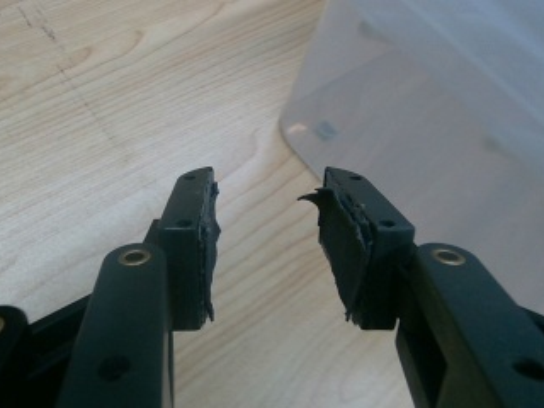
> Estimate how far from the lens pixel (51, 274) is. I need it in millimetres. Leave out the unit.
149
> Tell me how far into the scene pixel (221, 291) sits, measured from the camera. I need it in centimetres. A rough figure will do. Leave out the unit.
17
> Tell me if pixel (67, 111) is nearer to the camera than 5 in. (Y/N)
N
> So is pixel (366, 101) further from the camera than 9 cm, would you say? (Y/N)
Y
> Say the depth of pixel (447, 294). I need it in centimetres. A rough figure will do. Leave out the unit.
7
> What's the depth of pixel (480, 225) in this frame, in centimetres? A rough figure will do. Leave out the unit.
15
